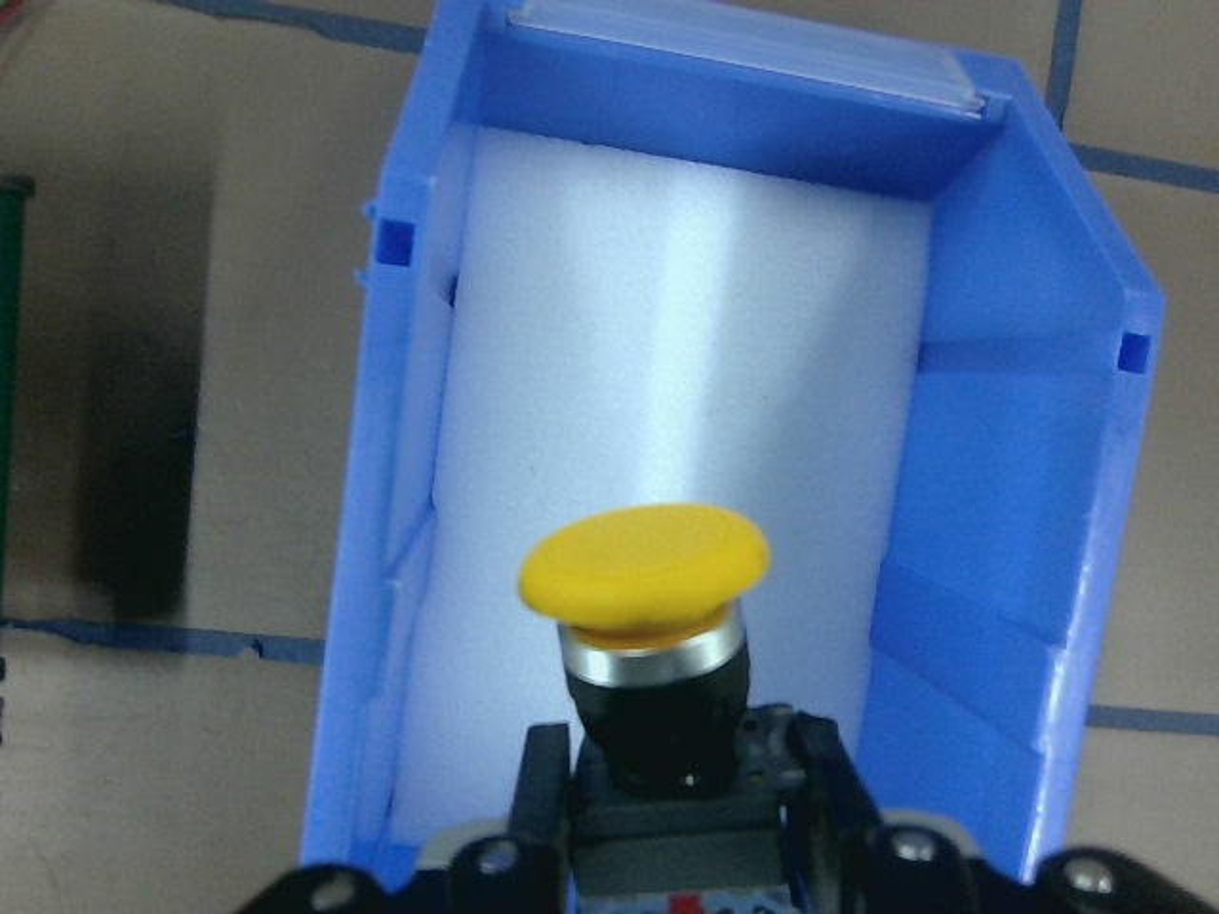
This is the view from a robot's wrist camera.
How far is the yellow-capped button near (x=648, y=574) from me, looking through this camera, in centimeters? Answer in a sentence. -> The estimated depth of the yellow-capped button near (x=648, y=574) from the camera is 14.2 cm.
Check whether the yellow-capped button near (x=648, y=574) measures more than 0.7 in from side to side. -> Yes.
